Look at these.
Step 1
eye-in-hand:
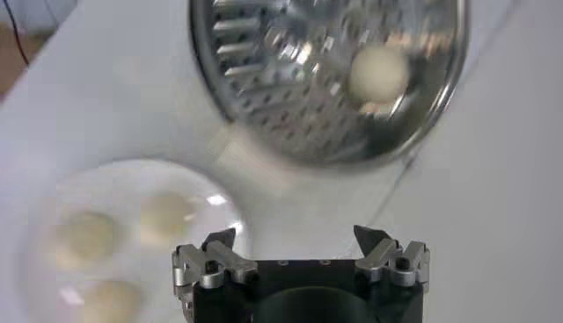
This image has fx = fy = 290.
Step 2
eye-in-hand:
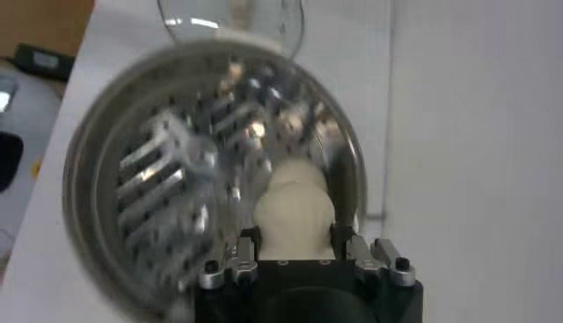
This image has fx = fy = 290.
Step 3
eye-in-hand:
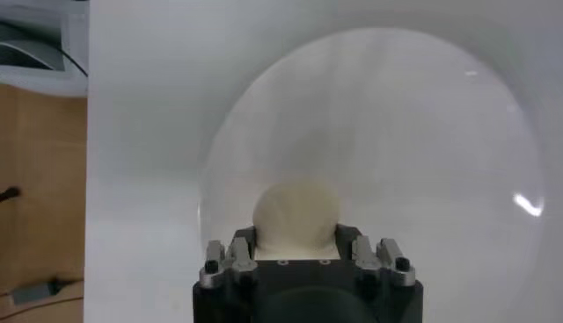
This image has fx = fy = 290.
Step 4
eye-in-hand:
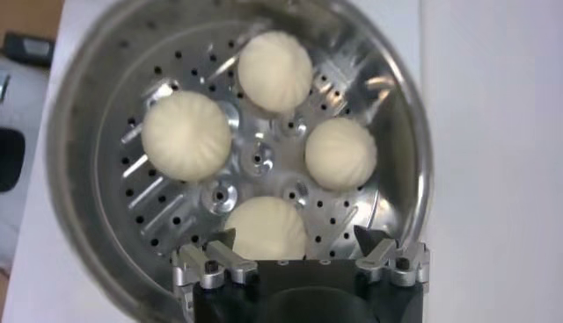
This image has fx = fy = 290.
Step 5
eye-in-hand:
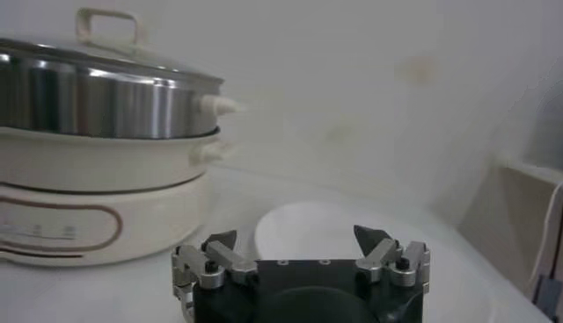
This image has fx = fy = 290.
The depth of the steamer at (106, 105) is 27 centimeters.
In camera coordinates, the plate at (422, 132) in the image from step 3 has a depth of 27 centimeters.
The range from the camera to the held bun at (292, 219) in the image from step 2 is 22 centimeters.
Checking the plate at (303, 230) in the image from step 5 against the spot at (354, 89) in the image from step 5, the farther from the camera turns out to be the spot at (354, 89) in the image from step 5.
